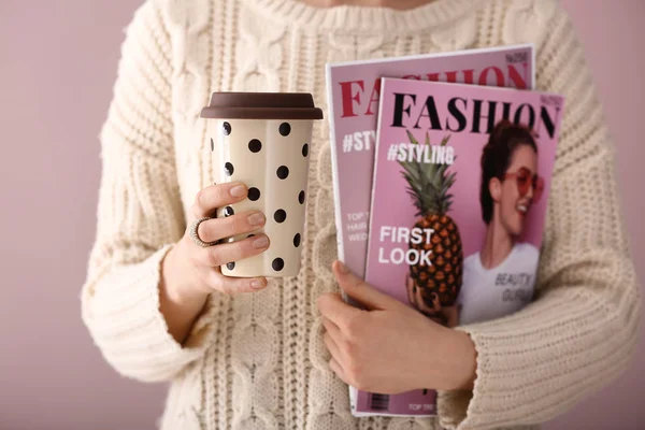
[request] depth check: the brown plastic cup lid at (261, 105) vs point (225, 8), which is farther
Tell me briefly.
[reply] My answer is point (225, 8).
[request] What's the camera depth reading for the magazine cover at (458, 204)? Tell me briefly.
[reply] Its depth is about 941 millimetres.
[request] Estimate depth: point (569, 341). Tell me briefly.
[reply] Maybe 955 millimetres.
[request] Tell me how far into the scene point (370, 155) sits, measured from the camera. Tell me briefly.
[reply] Estimated at 922 millimetres.
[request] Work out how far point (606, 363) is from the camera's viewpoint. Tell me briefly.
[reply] About 987 millimetres.
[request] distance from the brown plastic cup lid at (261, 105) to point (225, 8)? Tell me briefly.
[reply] Estimated: 260 millimetres.
